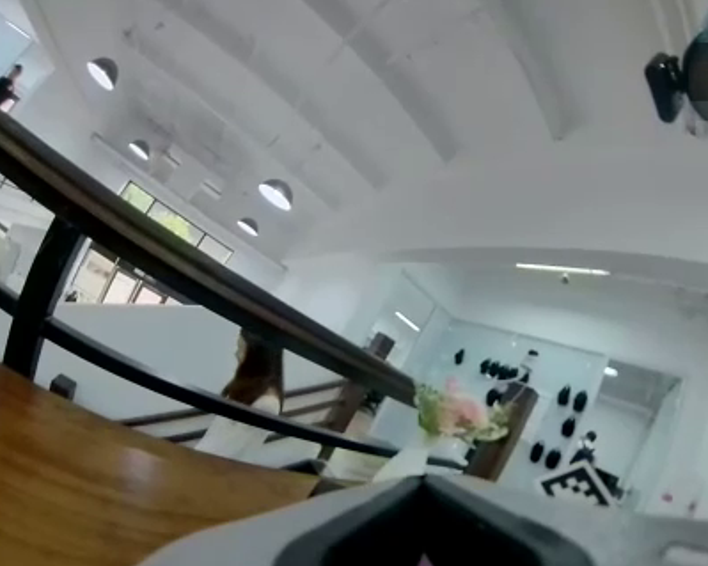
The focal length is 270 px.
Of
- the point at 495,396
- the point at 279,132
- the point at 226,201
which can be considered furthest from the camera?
the point at 226,201

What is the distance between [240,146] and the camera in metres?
4.882

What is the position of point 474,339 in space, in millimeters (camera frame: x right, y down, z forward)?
(1923, 869, 3927)

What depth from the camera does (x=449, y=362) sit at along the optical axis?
399.1 centimetres

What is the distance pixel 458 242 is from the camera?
235.7 cm

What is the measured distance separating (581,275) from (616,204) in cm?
226.1

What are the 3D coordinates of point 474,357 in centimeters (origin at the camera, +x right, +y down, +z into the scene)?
(185.3, 111.6, 373.4)

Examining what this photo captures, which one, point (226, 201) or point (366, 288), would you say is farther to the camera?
point (226, 201)

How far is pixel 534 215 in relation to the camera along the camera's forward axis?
1.836 meters

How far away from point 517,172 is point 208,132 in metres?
5.185

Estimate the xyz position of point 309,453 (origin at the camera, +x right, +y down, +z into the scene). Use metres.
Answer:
(-0.487, 1.587, 2.248)

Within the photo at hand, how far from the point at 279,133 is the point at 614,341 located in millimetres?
5886

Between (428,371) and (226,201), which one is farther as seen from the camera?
(226,201)

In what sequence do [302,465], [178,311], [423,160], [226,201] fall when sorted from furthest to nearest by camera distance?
[226,201], [423,160], [302,465], [178,311]

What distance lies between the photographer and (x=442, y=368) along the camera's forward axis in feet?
13.182

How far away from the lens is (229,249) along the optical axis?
663.7 cm

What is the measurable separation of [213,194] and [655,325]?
8160 mm

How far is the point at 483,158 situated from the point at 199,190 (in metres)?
5.823

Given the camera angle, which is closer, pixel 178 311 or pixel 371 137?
pixel 178 311

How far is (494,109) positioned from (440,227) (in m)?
1.566

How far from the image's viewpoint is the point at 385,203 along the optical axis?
4.164 m

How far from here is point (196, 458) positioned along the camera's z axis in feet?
1.412

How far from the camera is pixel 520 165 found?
7.744ft
